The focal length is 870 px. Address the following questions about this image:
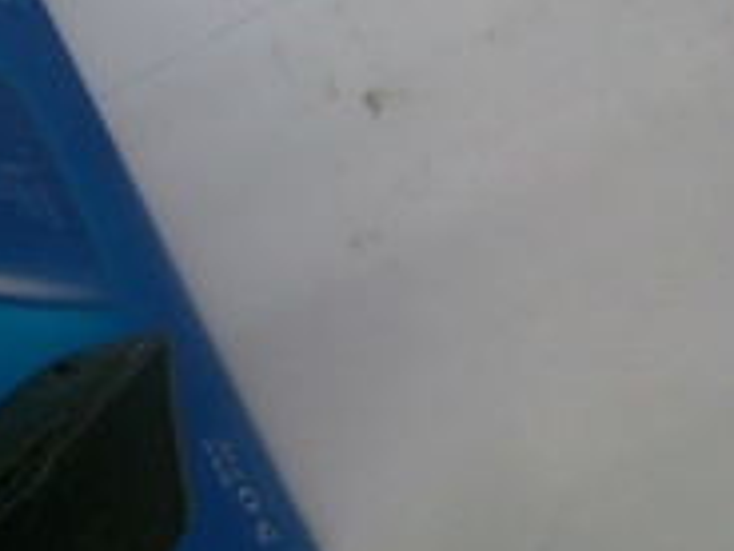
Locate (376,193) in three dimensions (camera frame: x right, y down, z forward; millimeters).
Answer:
(4, -25, 266)

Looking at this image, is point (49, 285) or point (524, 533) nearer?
point (49, 285)

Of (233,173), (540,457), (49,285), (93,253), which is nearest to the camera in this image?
(49,285)

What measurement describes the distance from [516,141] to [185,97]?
103 millimetres

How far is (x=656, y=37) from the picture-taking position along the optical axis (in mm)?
247

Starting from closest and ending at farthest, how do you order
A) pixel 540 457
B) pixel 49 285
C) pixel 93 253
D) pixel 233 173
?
pixel 49 285, pixel 93 253, pixel 540 457, pixel 233 173

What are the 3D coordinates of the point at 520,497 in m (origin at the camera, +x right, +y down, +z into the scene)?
(0.047, 0.067, 0.256)

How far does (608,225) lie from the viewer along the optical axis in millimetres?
250

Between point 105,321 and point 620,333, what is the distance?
0.141m

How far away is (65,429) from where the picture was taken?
3.09 inches

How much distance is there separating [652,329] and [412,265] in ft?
0.243

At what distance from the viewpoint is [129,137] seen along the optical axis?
28.3 centimetres

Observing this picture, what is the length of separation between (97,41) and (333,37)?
0.075 m

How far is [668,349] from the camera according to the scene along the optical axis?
9.70 inches

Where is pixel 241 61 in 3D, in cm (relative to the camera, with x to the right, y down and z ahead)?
(-3.7, -6.5, 27.5)

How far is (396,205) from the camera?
26.4 centimetres

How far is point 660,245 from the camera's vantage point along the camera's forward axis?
0.247 meters

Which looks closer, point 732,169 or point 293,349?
point 732,169

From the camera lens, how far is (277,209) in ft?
0.895

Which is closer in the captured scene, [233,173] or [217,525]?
[217,525]

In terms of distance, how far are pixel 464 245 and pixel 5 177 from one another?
0.122 m

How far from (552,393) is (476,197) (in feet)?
0.206

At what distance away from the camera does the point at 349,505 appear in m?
0.268
